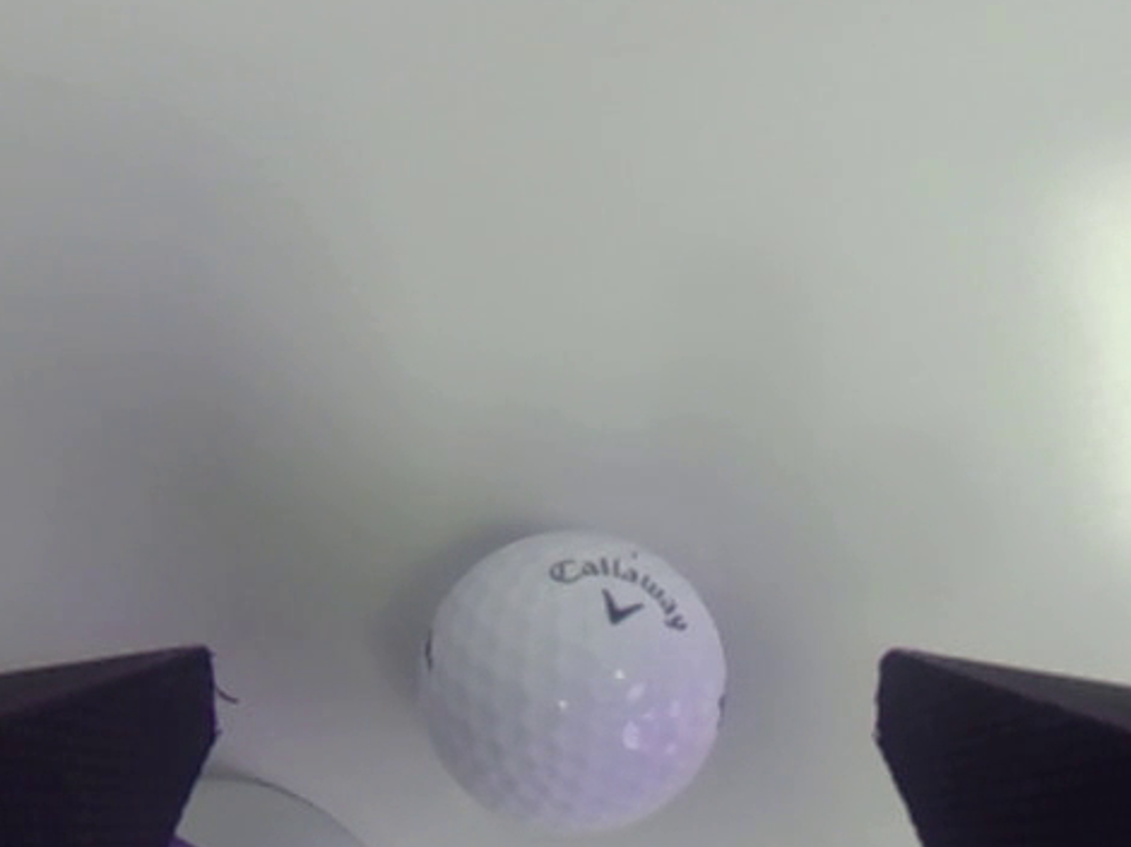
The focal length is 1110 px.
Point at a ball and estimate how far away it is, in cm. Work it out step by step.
Location: (576, 682)
Opposite edges: (422, 652), (722, 712)
Apparent size = √((722 − 422)² + (712 − 652)²) = 306 px
Physical size ≈ 4.1 cm
Distance from the camera = focal length × physical size / apparent size = 1110 × 4.1 / 306 = 14.9 cm
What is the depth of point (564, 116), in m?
0.169
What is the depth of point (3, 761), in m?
0.071
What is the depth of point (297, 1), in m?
0.176
